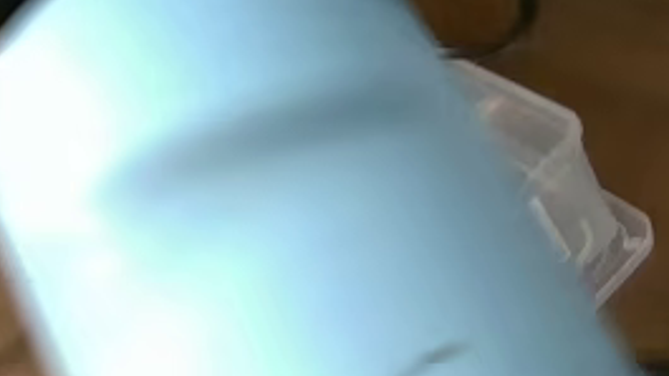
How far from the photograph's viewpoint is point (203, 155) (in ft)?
0.324

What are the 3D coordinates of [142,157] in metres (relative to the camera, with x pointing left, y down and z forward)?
(0.023, -0.003, 0.100)

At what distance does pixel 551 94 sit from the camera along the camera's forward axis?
695 mm

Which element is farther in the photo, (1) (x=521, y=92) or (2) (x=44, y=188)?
(1) (x=521, y=92)

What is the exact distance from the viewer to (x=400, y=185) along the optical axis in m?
0.098

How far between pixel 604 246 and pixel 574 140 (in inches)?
3.66

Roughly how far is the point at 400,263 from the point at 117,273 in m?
0.034

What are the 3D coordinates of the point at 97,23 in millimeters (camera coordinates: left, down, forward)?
(30, -21, 109)

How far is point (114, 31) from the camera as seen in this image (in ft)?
0.354

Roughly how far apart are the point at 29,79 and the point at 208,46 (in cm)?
2.5

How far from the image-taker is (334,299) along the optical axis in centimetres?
9.1

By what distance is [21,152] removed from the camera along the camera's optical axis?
11.0 cm

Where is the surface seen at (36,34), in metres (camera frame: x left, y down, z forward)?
(0.039, -0.020, 0.113)

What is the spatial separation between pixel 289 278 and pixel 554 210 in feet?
1.402

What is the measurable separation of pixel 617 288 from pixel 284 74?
46.0 cm

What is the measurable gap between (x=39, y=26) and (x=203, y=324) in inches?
1.93

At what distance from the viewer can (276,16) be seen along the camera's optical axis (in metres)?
0.108

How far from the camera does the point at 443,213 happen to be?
97mm

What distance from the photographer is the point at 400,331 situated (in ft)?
0.290

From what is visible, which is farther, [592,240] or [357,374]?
[592,240]
